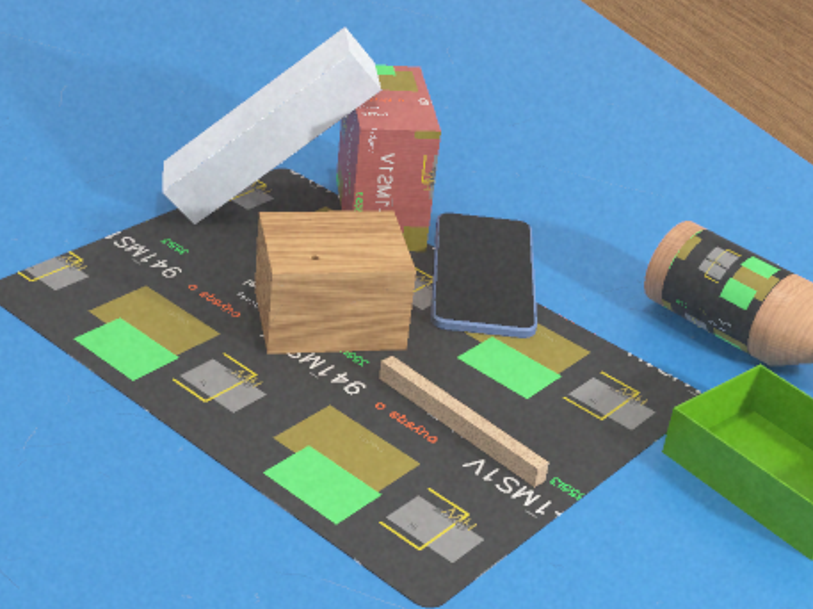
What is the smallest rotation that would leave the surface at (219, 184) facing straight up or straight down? About 90 degrees
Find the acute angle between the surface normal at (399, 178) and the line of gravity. About 90 degrees
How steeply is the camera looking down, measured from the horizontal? About 33 degrees
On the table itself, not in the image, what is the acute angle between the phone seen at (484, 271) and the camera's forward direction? About 1 degree
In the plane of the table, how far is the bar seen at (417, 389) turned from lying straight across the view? About 46 degrees
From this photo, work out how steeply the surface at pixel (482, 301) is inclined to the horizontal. About 0 degrees
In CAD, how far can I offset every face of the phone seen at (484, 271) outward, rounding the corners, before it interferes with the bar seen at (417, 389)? About 0.06 m
